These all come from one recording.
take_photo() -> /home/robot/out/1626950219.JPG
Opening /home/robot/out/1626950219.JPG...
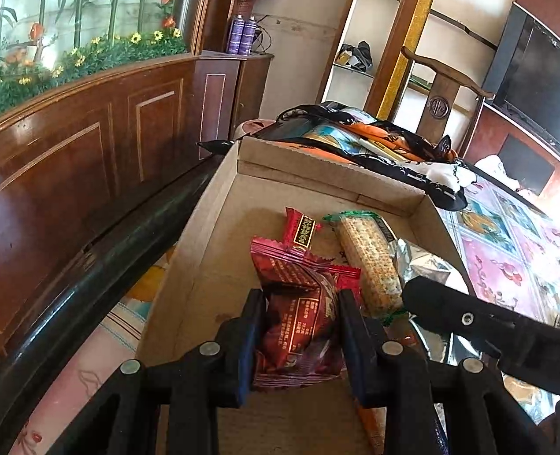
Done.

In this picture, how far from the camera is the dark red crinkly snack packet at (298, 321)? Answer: 96 mm.
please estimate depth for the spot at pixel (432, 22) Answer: 985 mm.
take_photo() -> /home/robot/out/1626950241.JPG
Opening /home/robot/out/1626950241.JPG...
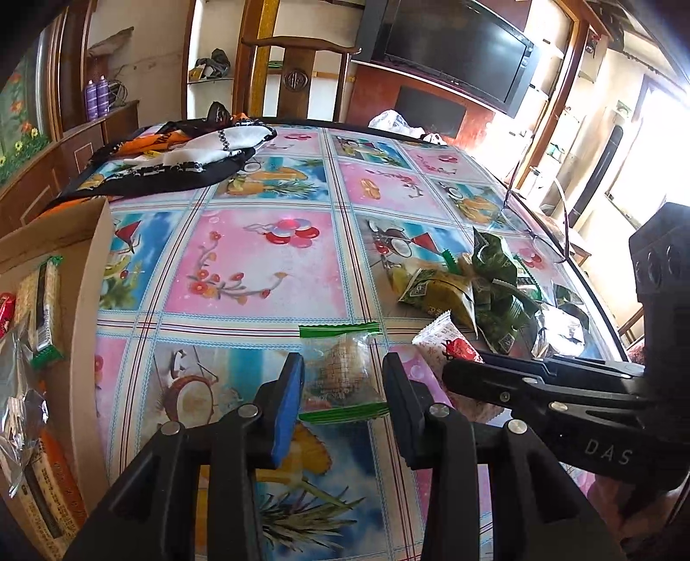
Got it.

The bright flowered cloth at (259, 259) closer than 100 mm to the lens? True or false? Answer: False.
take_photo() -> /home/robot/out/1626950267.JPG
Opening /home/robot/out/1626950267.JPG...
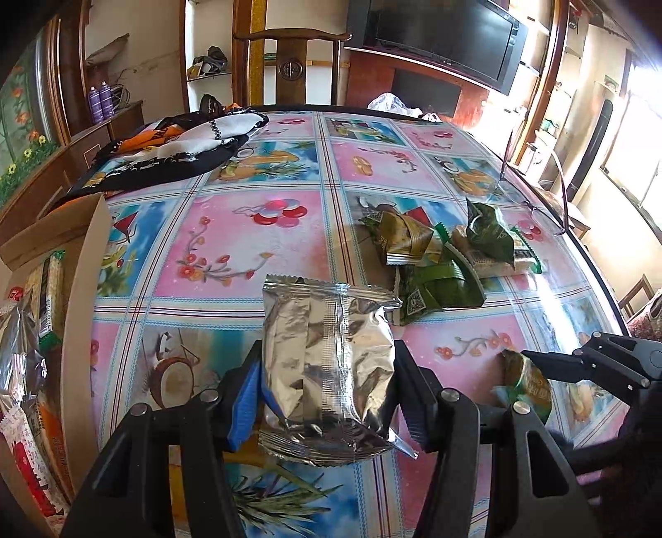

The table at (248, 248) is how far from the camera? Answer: 184 mm.
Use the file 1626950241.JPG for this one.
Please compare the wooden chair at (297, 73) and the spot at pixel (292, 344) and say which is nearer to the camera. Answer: The spot at pixel (292, 344).
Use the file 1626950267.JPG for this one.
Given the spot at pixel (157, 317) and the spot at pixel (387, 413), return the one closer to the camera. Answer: The spot at pixel (387, 413).
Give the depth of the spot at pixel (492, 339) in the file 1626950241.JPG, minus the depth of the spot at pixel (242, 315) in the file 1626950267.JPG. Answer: 33 mm.
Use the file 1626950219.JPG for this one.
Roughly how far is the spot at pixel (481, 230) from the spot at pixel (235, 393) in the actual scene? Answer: 412 mm.
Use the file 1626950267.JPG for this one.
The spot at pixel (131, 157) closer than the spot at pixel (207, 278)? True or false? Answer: False.
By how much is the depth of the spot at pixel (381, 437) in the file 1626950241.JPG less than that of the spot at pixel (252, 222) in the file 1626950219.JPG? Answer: 93 mm.
